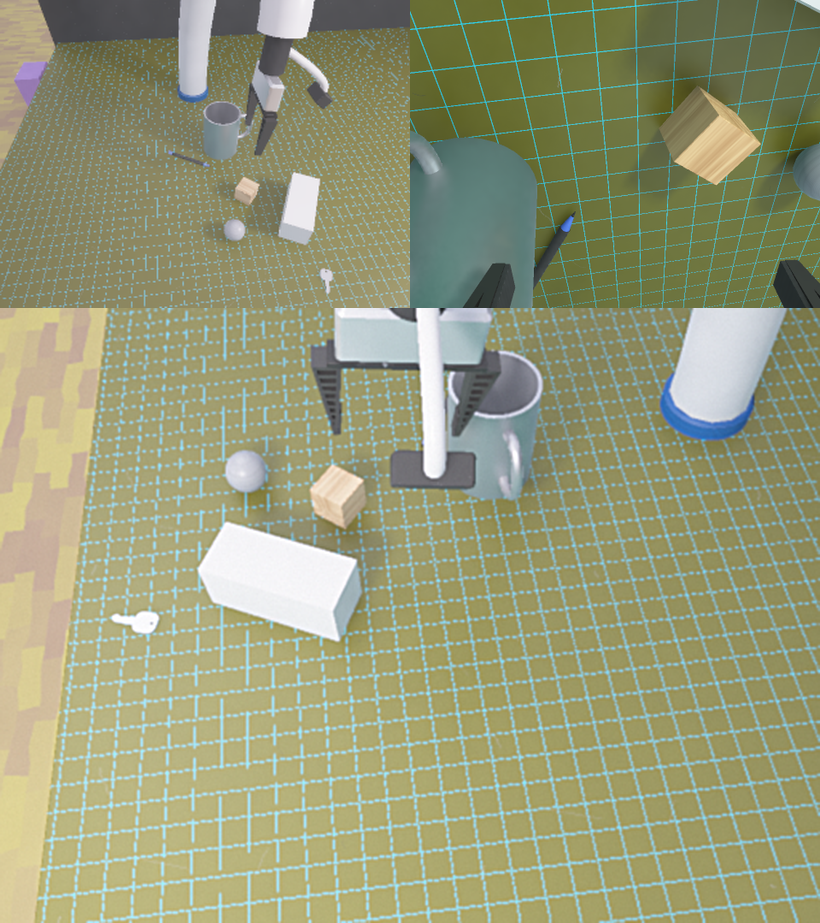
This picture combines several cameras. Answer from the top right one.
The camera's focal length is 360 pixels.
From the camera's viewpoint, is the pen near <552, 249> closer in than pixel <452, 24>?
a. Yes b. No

b

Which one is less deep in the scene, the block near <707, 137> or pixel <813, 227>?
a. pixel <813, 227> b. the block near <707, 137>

b

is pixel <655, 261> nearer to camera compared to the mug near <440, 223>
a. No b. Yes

a

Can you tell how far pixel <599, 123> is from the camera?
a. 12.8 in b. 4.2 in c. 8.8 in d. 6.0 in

c

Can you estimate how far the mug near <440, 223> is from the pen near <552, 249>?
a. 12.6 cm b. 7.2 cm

a

